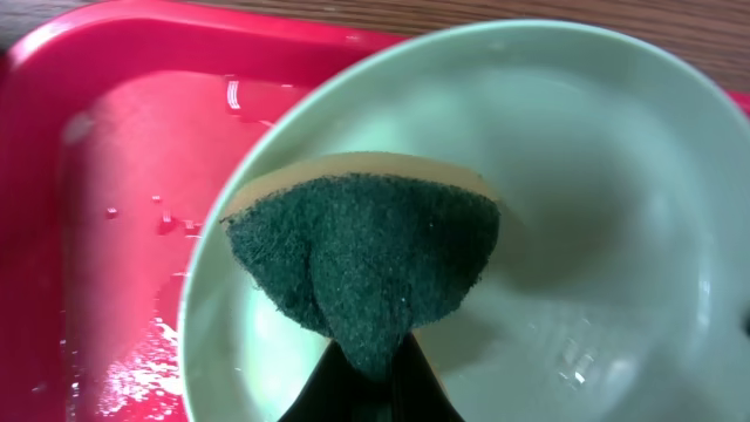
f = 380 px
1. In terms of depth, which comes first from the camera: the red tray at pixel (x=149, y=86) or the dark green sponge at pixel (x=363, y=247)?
I'd say the dark green sponge.
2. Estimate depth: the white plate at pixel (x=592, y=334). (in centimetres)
Roughly 14 cm from the viewpoint.
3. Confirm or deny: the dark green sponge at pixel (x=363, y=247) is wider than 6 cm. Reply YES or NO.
NO
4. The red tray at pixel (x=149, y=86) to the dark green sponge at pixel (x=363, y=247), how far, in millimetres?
~87 mm
